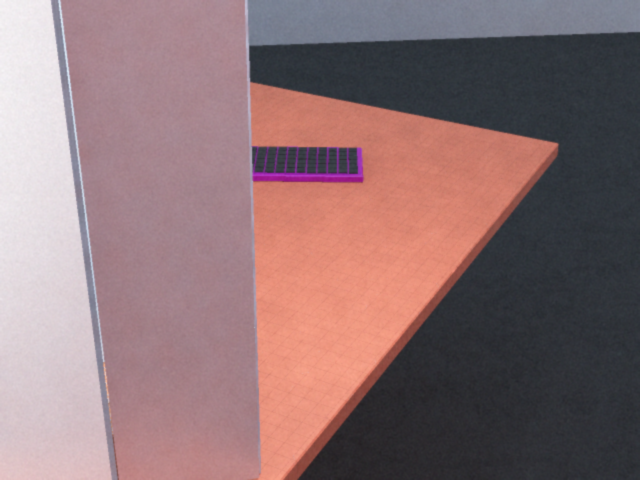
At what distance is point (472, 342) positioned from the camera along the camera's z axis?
2451 millimetres

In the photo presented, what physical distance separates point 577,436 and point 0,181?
1.597 metres

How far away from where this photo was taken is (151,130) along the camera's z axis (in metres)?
0.867

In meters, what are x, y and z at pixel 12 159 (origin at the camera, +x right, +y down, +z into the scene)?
(-0.273, -0.071, 0.866)

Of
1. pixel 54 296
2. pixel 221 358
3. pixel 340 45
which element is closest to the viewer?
pixel 54 296

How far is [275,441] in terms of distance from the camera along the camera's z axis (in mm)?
1147

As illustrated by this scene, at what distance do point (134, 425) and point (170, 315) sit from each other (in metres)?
0.138

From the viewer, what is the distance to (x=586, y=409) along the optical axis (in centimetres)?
222.3

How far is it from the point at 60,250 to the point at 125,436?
230 mm

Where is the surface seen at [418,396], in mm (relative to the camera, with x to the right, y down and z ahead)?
(228, 362, 2260)

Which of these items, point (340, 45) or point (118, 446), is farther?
point (340, 45)

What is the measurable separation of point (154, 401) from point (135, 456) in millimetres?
73

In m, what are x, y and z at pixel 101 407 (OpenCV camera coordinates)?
(-0.221, 0.170, 0.989)

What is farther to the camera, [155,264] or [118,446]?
[118,446]

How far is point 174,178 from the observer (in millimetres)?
894

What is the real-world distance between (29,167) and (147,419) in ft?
0.993

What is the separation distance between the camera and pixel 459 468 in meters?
2.049

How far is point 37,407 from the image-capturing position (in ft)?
3.297

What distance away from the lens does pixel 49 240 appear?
35.47 inches

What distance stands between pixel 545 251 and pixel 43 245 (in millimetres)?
2158

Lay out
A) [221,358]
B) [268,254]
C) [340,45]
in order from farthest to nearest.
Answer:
[340,45] > [268,254] > [221,358]

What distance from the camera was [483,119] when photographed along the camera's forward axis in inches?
147.76

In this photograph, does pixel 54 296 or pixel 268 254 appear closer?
pixel 54 296
